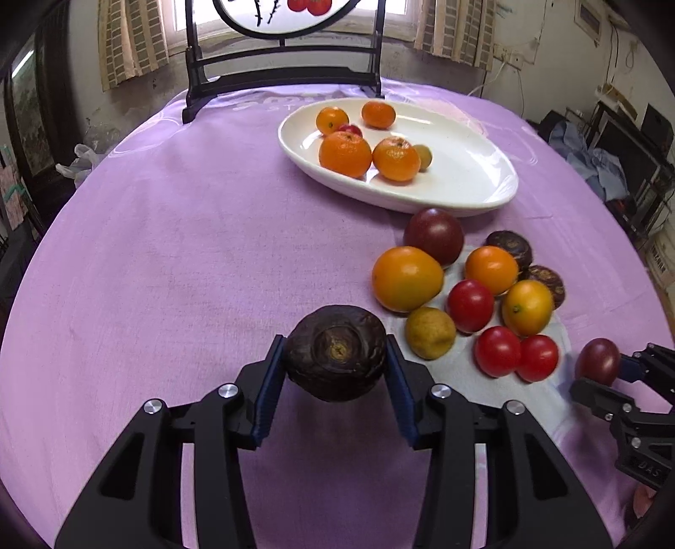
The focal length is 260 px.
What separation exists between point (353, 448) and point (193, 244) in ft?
0.558

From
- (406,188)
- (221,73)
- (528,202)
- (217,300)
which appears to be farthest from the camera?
(221,73)

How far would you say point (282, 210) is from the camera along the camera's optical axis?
0.196 m

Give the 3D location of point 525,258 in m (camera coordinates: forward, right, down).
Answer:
(0.158, 0.146, -0.015)

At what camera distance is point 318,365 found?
0.322 feet

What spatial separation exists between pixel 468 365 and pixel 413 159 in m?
0.167

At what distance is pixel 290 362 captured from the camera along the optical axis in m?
0.102

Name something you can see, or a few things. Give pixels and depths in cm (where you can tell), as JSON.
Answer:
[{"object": "dark brown wrinkled fruit", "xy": [335, 352], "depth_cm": 10.1}, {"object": "plum", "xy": [598, 360]}, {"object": "round table", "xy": [168, 253], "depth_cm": 16.6}]

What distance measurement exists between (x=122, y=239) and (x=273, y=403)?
20.3 centimetres

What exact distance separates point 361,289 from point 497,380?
4.05 inches

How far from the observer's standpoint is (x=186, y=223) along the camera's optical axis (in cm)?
18.4

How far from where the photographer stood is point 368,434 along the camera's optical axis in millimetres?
110

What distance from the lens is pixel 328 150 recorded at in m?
0.190

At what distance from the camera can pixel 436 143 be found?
0.281 metres

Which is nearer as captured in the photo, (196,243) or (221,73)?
(196,243)

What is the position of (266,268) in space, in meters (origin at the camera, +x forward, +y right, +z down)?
(0.164, -0.043, -0.006)

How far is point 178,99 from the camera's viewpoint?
42.0 centimetres

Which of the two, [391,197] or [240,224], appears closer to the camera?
[391,197]
